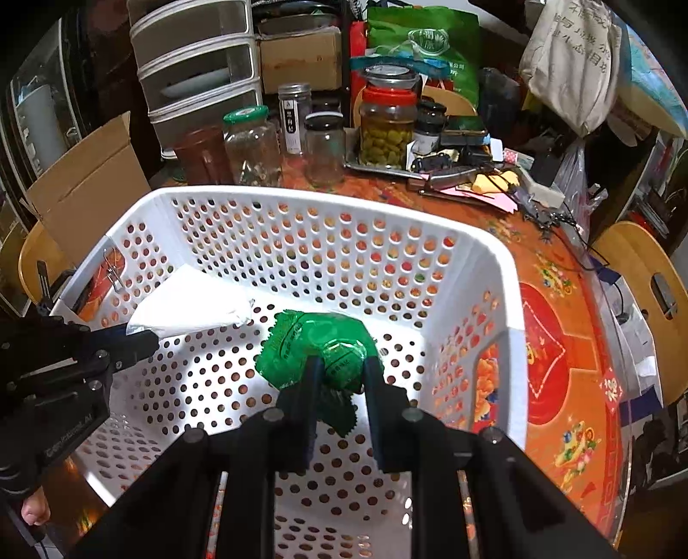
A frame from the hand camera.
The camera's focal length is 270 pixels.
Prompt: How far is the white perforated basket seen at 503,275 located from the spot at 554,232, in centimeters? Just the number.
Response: 37.4

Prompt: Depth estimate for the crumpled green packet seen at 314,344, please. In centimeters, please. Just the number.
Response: 12.9

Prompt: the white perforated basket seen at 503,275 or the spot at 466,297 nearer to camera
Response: white perforated basket seen at 503,275

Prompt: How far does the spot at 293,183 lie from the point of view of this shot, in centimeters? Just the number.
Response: 40.4

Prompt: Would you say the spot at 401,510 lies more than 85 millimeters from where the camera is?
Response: yes

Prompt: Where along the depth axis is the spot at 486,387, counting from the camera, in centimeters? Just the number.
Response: 21.0

